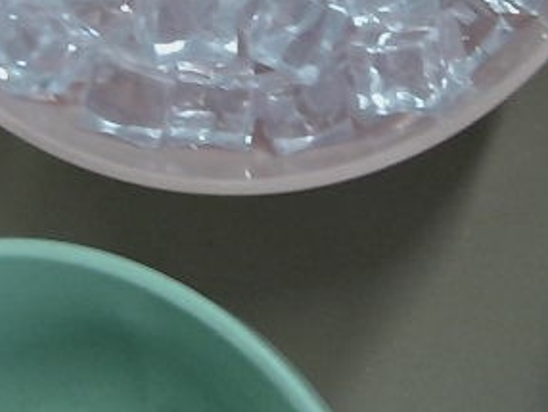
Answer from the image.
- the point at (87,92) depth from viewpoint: 23.2 cm
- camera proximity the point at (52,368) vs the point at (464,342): the point at (52,368)
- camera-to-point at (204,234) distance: 30.5 cm
